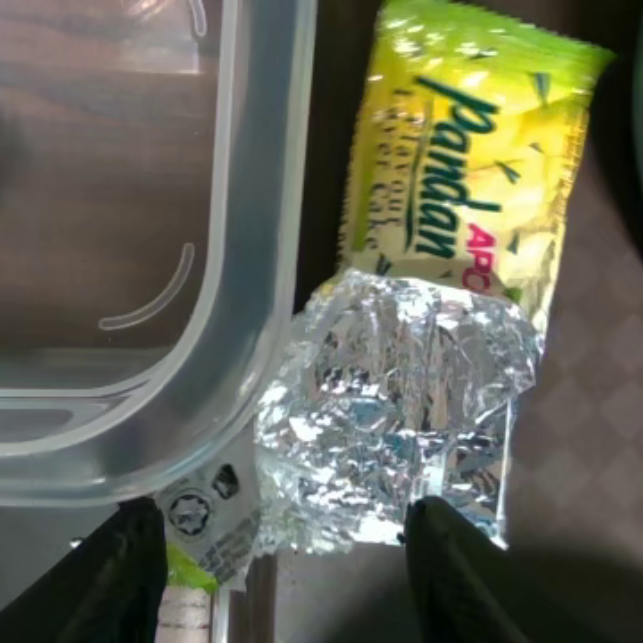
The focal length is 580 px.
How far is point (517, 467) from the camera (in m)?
0.149
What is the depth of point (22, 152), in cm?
14.4
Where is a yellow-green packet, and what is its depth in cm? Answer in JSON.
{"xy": [481, 81], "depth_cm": 13.7}
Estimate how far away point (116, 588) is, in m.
0.073
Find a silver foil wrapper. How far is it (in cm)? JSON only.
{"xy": [386, 413], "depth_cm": 14.0}
